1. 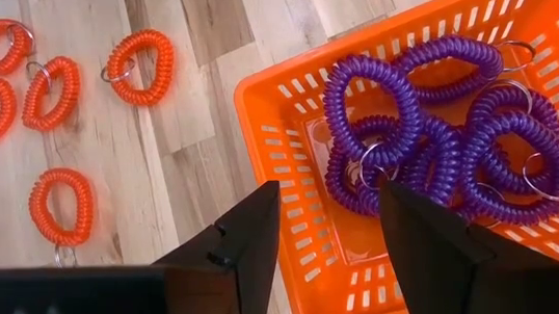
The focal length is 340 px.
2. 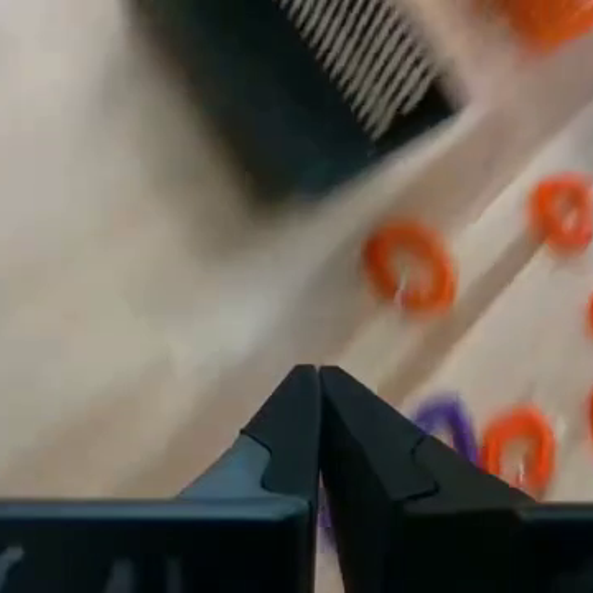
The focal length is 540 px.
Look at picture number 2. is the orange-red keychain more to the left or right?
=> Right.
